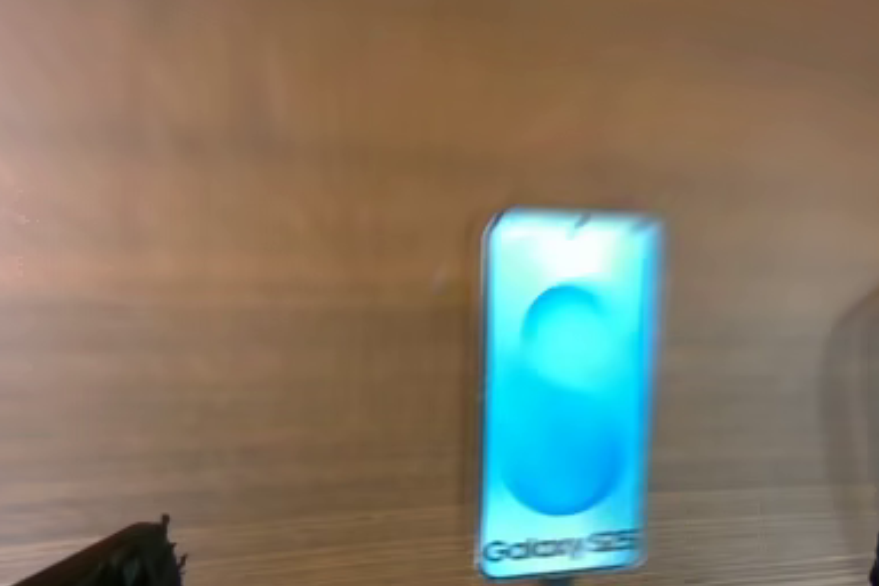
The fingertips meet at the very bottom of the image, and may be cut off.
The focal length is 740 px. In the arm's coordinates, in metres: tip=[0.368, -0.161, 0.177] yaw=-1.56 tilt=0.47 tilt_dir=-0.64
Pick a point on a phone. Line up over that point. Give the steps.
Phone: at (571, 259)
Spot straight below the gripper: (385, 353)
Error right in the image ≈ 0.070 m
Error up in the image ≈ 0.035 m
Image right, in the arm's axes = (cos(yaw), sin(yaw)) = (cos(-1.56), sin(-1.56)) = (0.011, -1.000)
Image up, in the arm's axes = (-sin(yaw), cos(yaw)) = (1.000, 0.011)
Move = error right × image right + error up × image up = 0.070 × (0.011, -1.000) + 0.035 × (1.000, 0.011) = (0.036, -0.070) m
New position = tip + move = (0.368, -0.161) + (0.036, -0.070) = (0.404, -0.231) m
Length of the move = √(0.036² + (-0.070)²) = 0.079 m
Already lined up (within 0.02 m)? 0.079 ≥ 0.02, so no
